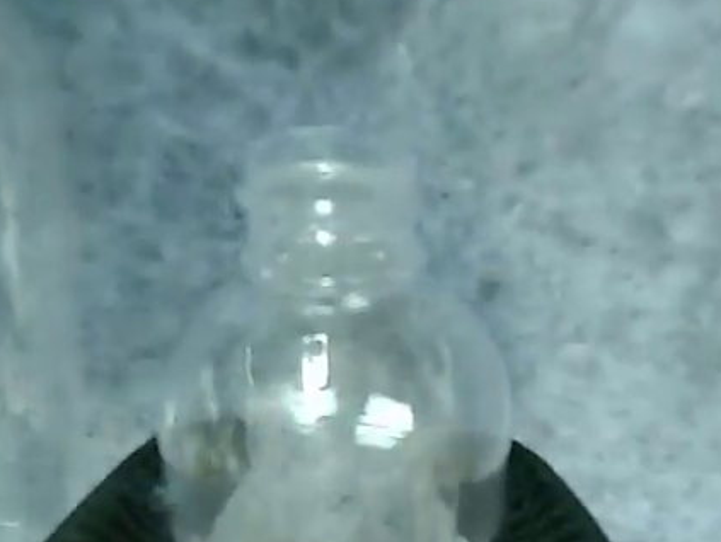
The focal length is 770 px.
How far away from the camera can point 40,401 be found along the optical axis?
0.409 feet

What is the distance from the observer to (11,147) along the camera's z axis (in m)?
0.107

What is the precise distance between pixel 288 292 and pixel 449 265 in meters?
0.022

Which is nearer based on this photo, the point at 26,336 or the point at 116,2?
the point at 116,2

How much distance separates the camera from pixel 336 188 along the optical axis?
100 mm

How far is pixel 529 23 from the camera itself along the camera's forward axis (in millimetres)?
92

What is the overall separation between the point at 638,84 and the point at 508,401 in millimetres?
47

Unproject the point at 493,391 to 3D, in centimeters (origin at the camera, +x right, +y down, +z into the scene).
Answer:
(1.9, 1.7, 11.1)

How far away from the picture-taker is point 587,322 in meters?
0.110

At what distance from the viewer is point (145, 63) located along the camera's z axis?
99 millimetres

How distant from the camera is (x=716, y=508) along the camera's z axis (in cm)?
12.2

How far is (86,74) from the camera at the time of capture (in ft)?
0.330

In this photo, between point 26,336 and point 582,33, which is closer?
point 582,33

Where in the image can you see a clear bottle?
(334,392)

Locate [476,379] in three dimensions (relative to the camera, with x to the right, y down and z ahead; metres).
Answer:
(0.017, 0.015, 0.109)

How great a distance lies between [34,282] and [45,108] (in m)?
0.027
